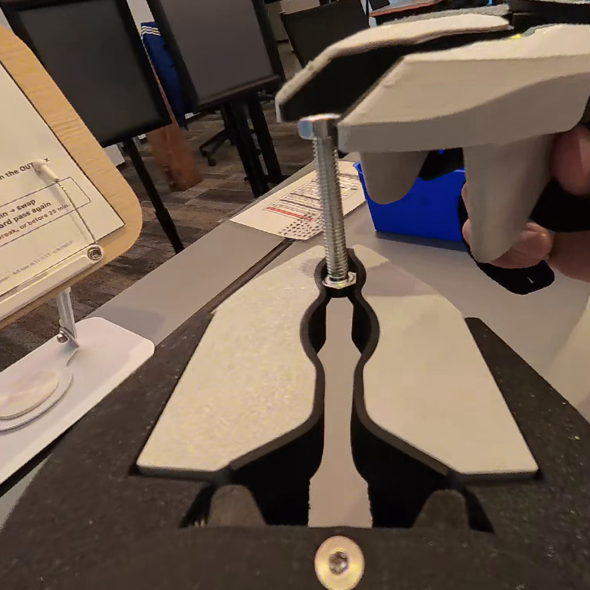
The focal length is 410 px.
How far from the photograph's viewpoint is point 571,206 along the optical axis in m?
0.110

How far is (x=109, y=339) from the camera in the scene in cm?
53.1

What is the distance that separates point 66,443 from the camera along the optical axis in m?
0.073

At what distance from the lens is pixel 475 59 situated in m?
0.079

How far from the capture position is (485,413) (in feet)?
0.232

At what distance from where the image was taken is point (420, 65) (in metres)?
0.081

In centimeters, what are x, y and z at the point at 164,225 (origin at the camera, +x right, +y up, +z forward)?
(-35.7, 20.9, 122.6)

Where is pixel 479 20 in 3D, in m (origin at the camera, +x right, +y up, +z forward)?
(0.061, 0.089, 0.122)

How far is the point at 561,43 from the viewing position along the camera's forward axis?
0.278 feet

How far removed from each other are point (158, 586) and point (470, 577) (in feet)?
0.119

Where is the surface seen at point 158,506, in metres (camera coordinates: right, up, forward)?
(-0.018, -0.030, 0.063)

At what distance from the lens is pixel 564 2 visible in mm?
118

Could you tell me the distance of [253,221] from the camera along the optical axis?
711 mm
